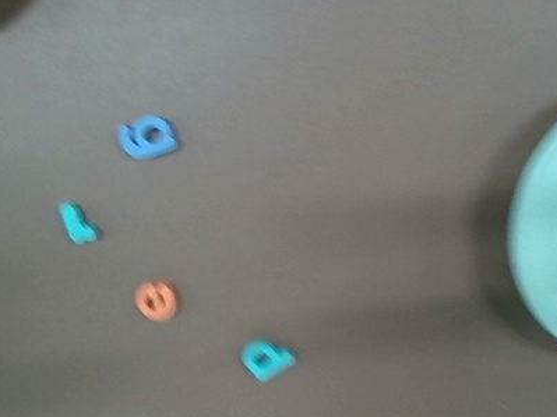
lens-to-point at (112,374) distance	40.2 cm
distance the point at (250,400) to the point at (112,374)	10.3 cm
lens-to-point at (250,400) distance	40.0 cm
sensor-to-point at (31,87) distance	37.0 cm
camera depth of the point at (404,198)	36.7 cm
dist the point at (16,176) to the point at (274,347)	21.0 cm
